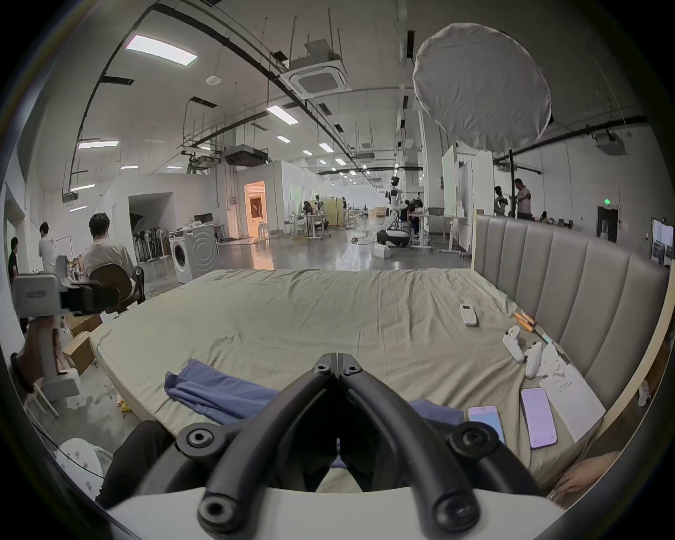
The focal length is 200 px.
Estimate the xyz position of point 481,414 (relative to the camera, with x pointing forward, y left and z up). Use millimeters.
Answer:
(261, -290, -291)

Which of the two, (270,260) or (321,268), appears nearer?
(321,268)

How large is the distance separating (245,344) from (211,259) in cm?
275.1

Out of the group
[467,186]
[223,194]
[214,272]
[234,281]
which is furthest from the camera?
[223,194]

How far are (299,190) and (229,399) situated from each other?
27.140ft

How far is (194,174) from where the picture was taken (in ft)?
19.677

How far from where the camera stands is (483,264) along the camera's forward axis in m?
0.920

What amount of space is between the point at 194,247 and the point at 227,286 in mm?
1946

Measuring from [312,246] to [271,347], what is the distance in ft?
14.925

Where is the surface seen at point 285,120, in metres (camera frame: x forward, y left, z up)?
(4.060, 1.332, 3.827)

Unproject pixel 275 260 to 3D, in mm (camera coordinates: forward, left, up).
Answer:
(3914, 1254, 201)

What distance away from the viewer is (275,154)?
7.230 meters

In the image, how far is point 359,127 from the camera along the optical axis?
707.1cm

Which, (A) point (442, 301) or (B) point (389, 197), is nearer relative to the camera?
(A) point (442, 301)

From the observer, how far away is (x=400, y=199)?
12.809 ft

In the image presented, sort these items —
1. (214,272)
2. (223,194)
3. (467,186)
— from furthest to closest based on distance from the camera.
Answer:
(223,194) → (467,186) → (214,272)

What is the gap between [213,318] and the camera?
71.0cm

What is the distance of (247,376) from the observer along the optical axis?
16.86 inches

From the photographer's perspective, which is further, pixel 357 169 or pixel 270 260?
pixel 357 169

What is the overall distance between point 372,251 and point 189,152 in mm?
7531

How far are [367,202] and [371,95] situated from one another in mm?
4147

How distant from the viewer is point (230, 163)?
624.9cm

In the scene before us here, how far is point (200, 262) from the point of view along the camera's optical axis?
8.202ft
